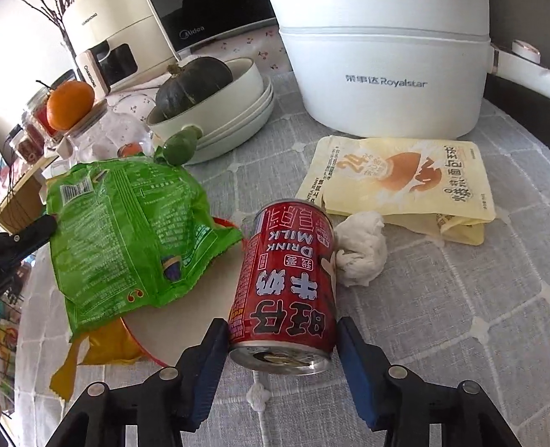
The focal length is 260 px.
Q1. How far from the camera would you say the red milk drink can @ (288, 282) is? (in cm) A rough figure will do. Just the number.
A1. 11

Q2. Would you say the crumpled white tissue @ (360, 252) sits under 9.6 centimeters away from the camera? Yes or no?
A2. no

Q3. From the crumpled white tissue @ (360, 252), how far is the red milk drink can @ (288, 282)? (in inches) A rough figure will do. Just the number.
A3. 2

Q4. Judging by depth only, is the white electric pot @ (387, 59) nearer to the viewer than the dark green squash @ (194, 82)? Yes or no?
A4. yes

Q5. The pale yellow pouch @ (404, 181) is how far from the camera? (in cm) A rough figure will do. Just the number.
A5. 17

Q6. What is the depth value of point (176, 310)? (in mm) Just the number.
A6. 169

